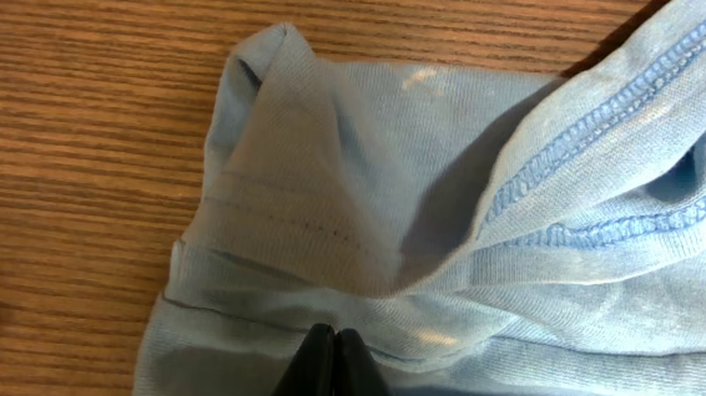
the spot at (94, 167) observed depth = 0.11 m.
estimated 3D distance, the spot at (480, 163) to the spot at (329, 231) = 0.04 m.
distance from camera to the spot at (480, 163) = 0.11 m.
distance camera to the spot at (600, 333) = 0.11 m.
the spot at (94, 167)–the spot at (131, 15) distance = 0.04 m.
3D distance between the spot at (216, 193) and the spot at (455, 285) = 0.07 m.
